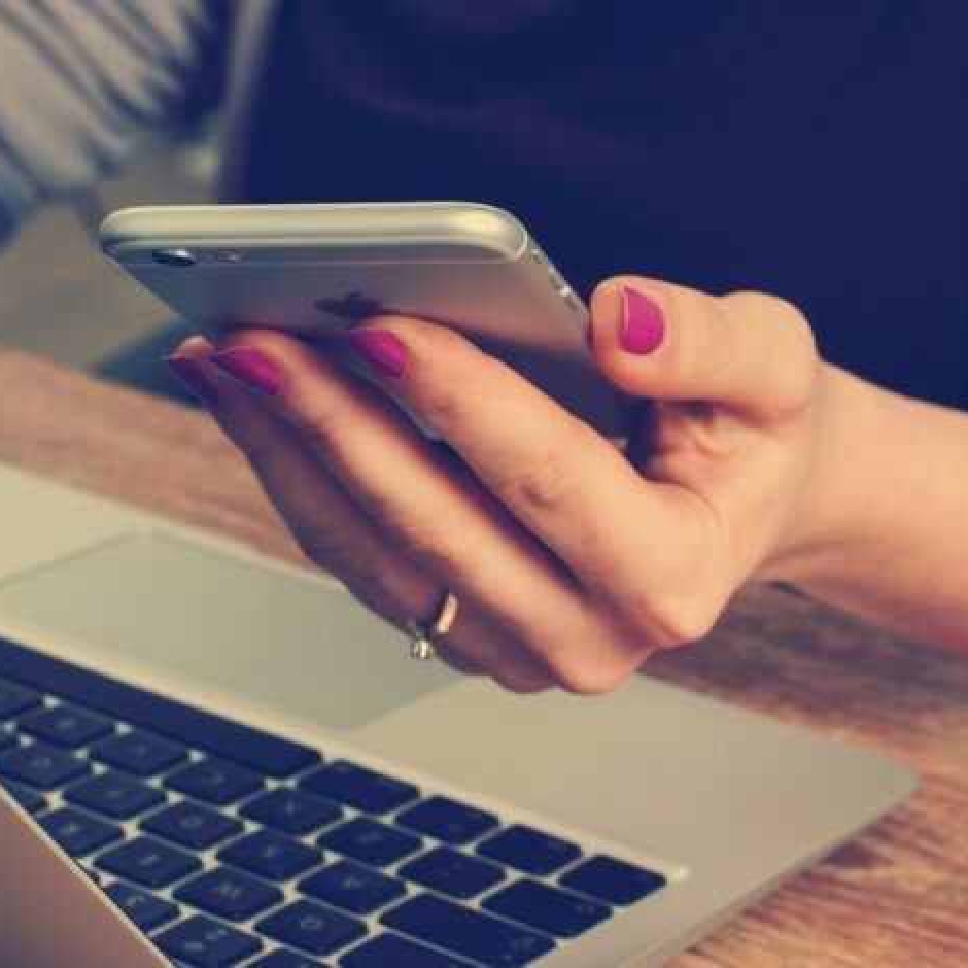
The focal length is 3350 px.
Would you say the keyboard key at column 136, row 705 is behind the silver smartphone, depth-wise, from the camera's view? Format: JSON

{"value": true}

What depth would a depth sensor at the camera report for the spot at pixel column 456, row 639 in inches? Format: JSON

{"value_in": 23.4}

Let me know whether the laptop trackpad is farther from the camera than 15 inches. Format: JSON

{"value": true}

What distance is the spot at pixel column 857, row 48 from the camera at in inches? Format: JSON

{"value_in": 34.2}

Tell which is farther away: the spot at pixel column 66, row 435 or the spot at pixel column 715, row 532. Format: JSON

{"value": "spot at pixel column 66, row 435"}

